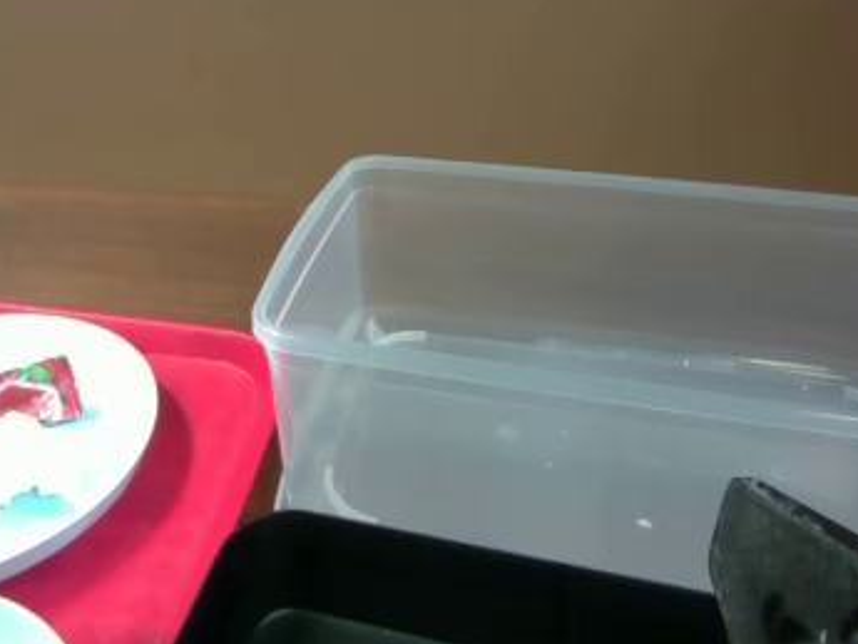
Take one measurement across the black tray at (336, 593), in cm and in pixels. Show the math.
Physical span: about 15.4 cm
Opposite edges: (202, 590), (687, 590)
Span in the image = 687 - 202 = 485 px
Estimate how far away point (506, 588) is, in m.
0.27
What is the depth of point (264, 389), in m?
0.41
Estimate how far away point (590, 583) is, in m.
0.26
